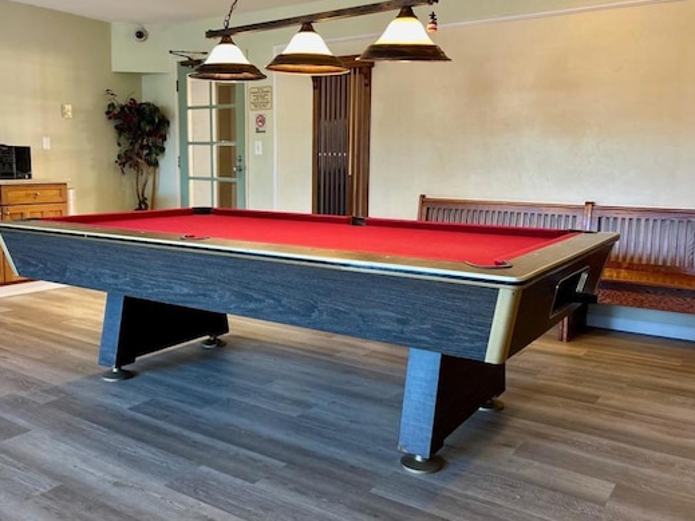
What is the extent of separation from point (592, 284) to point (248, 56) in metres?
4.11

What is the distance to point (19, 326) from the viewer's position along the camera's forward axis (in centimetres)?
396

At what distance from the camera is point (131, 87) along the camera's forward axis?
6.35m

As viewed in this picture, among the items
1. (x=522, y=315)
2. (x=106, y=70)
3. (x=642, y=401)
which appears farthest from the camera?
(x=106, y=70)

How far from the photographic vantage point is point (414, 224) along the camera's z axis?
296 cm

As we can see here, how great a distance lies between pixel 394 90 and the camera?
15.7 feet

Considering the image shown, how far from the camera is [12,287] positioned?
5.01 metres

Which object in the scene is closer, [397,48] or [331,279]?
[331,279]

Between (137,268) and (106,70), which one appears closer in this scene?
(137,268)

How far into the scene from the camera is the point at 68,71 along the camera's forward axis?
573cm

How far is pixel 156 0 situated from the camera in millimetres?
5061

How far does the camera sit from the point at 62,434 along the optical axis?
7.81 feet

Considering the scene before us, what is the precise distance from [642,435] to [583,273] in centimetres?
73

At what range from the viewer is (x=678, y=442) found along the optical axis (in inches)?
96.2

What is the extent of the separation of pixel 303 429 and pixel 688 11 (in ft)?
11.1

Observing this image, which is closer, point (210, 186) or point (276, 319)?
point (276, 319)

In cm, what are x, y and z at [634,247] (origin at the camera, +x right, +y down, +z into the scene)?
(186, -9, 399)

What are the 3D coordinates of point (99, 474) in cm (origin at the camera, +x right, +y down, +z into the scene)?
(-85, 73, 208)

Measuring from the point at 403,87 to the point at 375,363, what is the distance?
2.39m

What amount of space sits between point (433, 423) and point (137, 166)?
5207mm

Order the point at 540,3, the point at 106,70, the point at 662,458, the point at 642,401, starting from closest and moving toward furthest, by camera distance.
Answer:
the point at 662,458 → the point at 642,401 → the point at 540,3 → the point at 106,70

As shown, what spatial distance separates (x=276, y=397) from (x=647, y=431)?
158 cm

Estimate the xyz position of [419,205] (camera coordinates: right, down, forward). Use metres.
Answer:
(0.55, -0.42, 4.64)
